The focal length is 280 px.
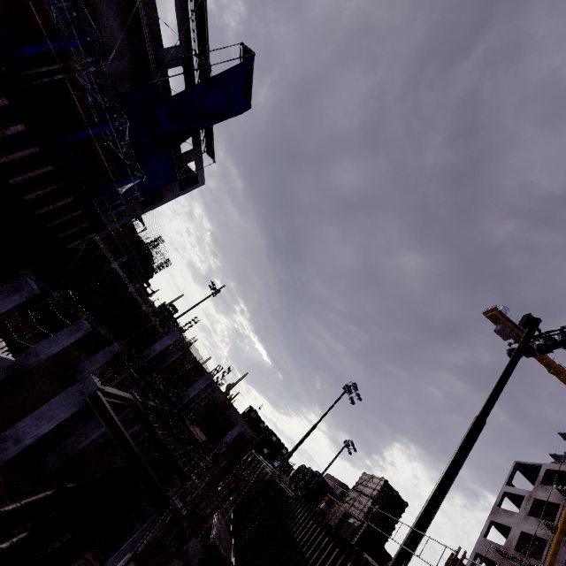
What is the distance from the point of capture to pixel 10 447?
8.72 meters

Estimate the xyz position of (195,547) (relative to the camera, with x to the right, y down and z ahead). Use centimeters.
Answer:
(-470, 1414, 1511)

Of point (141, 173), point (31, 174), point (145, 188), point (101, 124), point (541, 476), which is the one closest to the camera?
point (31, 174)

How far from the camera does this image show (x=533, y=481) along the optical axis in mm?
36875

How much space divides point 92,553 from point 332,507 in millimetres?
10816

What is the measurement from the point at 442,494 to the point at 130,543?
9267 mm

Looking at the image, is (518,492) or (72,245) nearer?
(72,245)

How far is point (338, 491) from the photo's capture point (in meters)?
21.4

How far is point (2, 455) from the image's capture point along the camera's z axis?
8.61 metres

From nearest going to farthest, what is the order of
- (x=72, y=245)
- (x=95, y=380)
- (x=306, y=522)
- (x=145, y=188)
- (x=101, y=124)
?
(x=101, y=124) < (x=72, y=245) < (x=95, y=380) < (x=306, y=522) < (x=145, y=188)

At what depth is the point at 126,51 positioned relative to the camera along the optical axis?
16.9 metres

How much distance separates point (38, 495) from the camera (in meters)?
8.66

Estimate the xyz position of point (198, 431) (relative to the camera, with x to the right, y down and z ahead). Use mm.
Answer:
(-9349, 16398, 31328)

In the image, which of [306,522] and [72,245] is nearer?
[72,245]

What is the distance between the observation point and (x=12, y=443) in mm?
8766

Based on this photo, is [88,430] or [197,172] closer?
[88,430]

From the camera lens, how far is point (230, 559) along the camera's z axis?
532 inches

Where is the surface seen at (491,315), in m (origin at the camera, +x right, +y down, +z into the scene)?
(39.44, 6.11, 53.59)

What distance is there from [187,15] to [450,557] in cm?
3054

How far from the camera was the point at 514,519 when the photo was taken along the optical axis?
31.7 meters

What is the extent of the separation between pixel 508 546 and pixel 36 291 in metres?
47.3

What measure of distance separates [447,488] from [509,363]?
546 cm

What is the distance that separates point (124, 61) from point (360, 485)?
86.8ft
